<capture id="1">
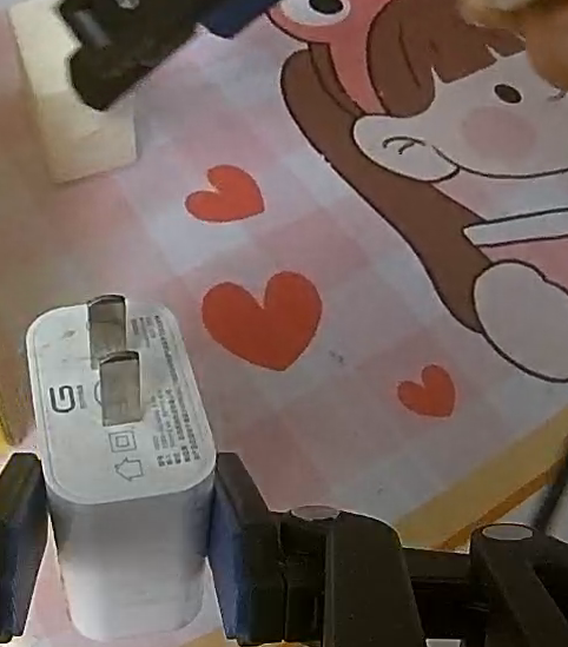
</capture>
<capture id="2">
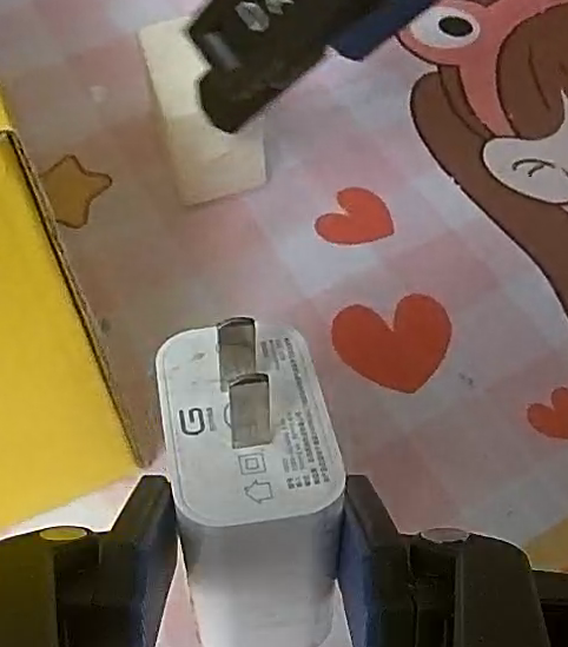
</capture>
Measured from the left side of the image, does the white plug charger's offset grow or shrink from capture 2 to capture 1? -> shrink
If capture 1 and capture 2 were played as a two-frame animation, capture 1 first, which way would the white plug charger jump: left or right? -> right
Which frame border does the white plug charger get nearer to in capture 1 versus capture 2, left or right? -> left
